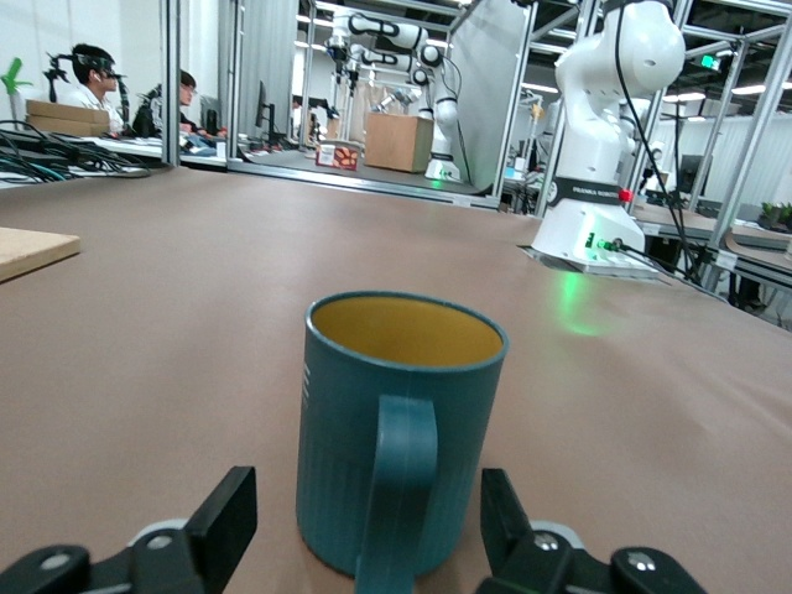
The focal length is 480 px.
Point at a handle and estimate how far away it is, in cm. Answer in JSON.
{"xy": [405, 458], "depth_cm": 14.1}
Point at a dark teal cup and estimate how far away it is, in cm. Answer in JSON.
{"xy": [402, 370], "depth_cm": 15.6}
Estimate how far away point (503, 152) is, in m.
2.163
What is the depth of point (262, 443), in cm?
25.8
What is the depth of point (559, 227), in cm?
86.4
